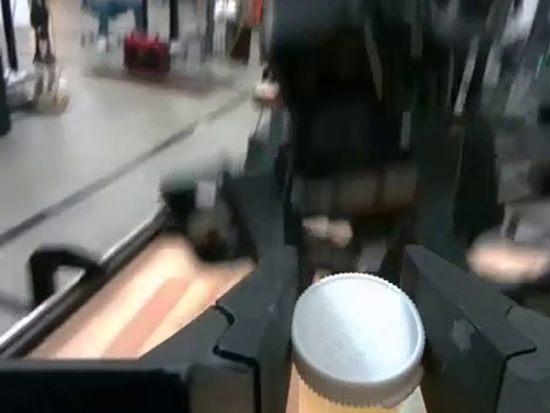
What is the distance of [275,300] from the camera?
0.079 metres

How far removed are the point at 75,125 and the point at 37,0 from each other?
1199 mm

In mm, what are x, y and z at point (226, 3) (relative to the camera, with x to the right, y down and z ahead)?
(-531, -2255, 5102)

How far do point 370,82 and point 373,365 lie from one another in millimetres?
148

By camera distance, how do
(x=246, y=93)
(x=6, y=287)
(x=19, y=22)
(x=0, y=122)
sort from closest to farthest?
(x=6, y=287) < (x=0, y=122) < (x=19, y=22) < (x=246, y=93)

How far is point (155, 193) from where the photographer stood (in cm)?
271.8

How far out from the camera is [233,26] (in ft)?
17.086

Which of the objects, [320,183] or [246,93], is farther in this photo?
[246,93]

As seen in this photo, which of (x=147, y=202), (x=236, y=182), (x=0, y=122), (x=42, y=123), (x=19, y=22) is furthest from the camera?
(x=19, y=22)

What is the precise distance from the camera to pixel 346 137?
0.687ft

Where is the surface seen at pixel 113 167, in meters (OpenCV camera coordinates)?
(-1.002, -0.245, 2.973)

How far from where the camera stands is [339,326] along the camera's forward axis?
0.288ft

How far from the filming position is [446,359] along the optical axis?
0.263 ft

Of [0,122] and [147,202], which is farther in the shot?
[0,122]

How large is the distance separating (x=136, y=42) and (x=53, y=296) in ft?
16.551

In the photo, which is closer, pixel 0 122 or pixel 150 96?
pixel 0 122

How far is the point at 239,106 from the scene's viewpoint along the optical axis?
4416mm

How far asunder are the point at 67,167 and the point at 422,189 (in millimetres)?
3040

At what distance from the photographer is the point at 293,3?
0.193 meters

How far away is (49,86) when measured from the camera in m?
3.972

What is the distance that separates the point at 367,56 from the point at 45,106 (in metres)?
4.164

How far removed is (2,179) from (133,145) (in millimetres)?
870

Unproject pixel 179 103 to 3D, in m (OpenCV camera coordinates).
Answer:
(-0.878, -0.958, 4.344)
